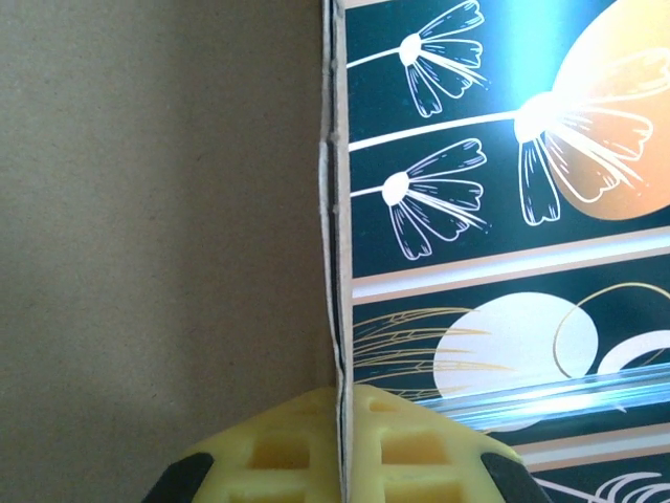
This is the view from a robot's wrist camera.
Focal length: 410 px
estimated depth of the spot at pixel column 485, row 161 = 48 cm
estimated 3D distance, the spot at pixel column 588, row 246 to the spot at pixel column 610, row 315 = 13 cm
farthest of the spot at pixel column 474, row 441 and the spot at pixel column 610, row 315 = The spot at pixel column 610, row 315
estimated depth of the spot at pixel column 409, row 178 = 49 cm
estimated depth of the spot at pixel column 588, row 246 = 54 cm
